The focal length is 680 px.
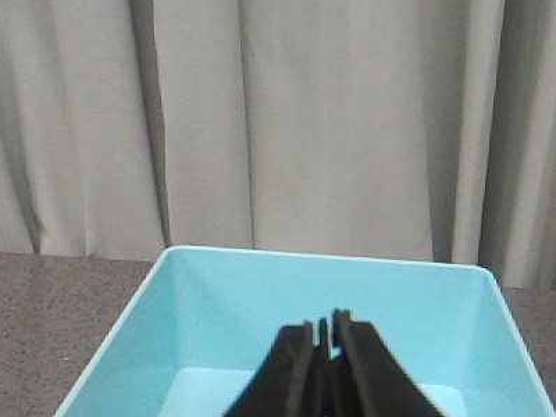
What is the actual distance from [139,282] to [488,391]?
368mm

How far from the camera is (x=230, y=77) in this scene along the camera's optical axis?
64.1 cm

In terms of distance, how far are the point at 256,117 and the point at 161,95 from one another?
9.3 centimetres

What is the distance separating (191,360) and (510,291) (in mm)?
348

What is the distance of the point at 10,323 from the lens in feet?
2.00

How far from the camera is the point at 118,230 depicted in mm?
719

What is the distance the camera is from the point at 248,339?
528 mm

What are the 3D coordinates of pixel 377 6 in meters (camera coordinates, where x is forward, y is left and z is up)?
(0.610, -0.089, 0.182)

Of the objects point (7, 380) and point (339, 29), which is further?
point (339, 29)

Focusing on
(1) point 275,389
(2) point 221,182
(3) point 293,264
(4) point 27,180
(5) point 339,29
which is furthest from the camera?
(4) point 27,180

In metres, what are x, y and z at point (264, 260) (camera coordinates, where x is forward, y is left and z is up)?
(0.506, 0.010, -0.039)

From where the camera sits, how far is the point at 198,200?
0.69 m

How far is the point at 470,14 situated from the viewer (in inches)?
24.05

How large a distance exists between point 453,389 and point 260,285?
0.17 meters

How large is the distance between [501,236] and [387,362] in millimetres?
648

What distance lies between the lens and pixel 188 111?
0.66 m

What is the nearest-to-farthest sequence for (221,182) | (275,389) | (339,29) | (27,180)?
1. (275,389)
2. (339,29)
3. (221,182)
4. (27,180)

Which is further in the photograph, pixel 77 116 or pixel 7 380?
pixel 77 116

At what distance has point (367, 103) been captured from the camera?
2.117ft

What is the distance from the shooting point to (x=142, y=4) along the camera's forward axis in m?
0.64

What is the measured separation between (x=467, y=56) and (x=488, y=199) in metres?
0.16

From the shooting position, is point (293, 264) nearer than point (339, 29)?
Yes

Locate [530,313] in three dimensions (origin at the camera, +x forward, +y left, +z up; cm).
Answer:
(65.0, -24.5, -10.2)
